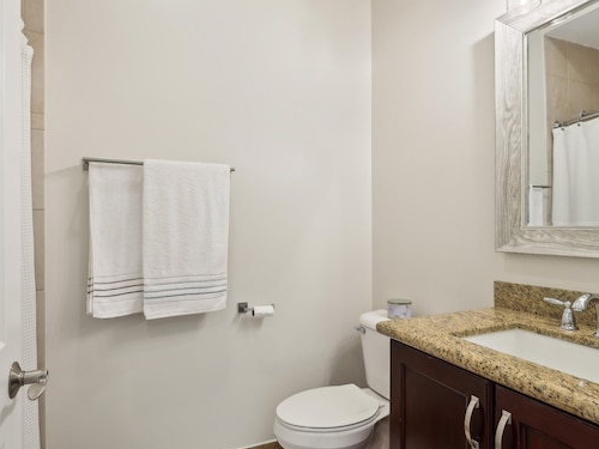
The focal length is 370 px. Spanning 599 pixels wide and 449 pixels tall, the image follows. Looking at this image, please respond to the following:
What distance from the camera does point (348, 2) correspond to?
2.16 m

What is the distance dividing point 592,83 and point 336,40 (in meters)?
1.31

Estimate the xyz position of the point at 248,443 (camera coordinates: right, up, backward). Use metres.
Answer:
(-0.26, -1.10, -1.85)

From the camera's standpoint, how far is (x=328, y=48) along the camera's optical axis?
2102 millimetres

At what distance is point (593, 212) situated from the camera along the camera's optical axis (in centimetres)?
118

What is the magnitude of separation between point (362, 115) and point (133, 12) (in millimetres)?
1259

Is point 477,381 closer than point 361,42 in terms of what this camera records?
Yes

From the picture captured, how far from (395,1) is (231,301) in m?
1.80

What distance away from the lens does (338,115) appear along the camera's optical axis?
212cm

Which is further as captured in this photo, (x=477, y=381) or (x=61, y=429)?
(x=61, y=429)

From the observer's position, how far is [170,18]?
1725mm

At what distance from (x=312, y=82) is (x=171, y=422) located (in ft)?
6.05

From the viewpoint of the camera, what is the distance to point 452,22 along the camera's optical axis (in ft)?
5.52

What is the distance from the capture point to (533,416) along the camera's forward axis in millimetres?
765

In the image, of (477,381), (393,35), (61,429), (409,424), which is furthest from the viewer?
(393,35)

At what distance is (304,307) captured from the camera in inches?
79.2

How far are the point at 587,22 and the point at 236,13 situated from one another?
1.45 m

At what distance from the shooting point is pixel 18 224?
777mm

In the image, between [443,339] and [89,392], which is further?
[89,392]

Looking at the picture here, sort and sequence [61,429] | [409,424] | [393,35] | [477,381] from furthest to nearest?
[393,35]
[61,429]
[409,424]
[477,381]

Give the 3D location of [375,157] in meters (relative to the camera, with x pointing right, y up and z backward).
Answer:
(0.44, 0.39, -2.18)

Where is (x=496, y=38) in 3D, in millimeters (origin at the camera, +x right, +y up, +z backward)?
(745, 702, -1444)

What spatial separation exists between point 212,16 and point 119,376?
5.65 ft
